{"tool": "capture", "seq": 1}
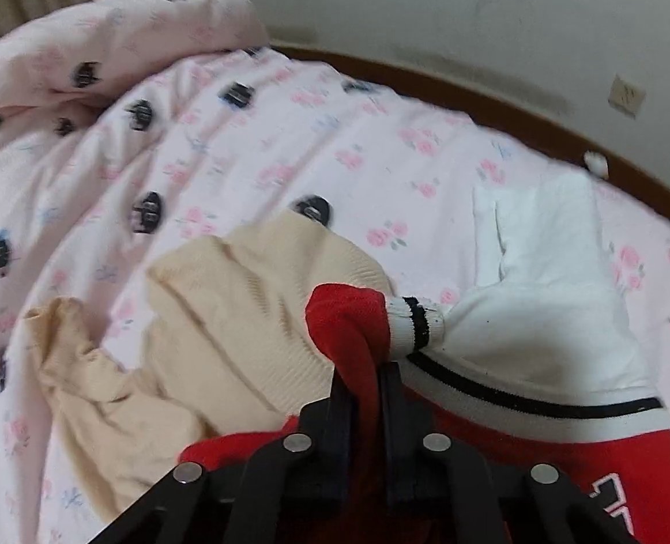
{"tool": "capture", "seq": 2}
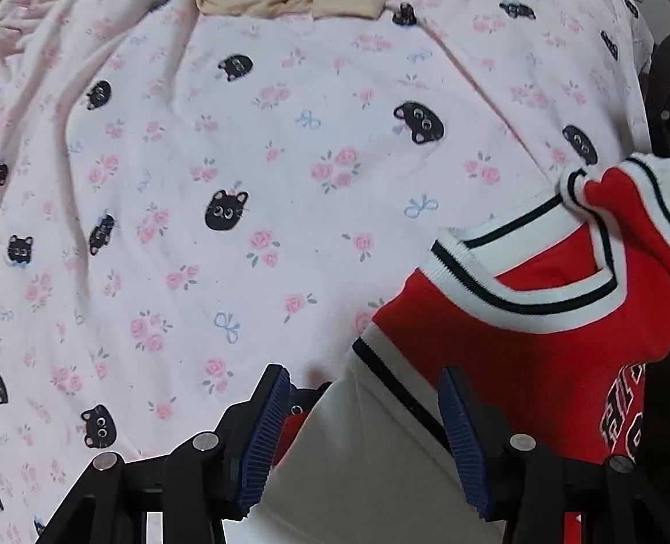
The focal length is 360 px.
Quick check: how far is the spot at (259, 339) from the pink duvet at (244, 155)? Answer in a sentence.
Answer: A straight line from the spot at (259, 339) to the pink duvet at (244, 155) would be 120 mm long.
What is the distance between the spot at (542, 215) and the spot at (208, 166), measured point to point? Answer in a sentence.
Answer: From the spot at (542, 215) to the spot at (208, 166) it is 208 mm.
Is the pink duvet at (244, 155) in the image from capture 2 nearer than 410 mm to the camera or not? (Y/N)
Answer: Y
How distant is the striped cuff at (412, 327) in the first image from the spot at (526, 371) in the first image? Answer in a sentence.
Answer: The straight-line distance between the spot at (526, 371) in the first image and the striped cuff at (412, 327) in the first image is 59 mm.
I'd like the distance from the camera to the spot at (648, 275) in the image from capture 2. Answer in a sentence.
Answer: Along the camera's viewing axis, the spot at (648, 275) in the image from capture 2 is 128 mm out.
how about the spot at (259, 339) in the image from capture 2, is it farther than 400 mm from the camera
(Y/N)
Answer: N
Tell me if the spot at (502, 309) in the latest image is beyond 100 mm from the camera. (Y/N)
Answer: Y
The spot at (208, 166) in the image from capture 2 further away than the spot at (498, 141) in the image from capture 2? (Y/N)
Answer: Y
